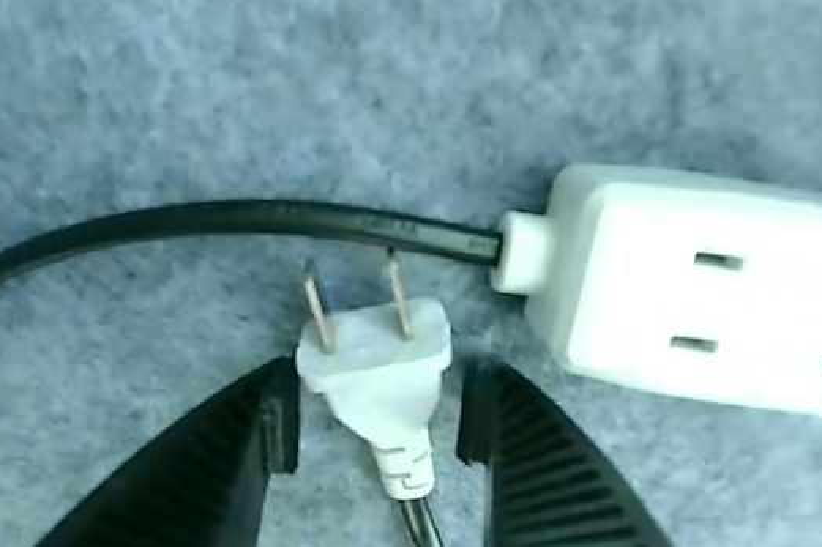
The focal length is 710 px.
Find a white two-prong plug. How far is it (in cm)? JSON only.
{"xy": [371, 363], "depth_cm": 10.6}
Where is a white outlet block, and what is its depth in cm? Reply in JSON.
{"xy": [694, 289], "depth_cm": 9.4}
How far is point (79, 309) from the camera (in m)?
0.120
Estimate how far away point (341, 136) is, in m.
0.107
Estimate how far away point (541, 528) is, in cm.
8.7
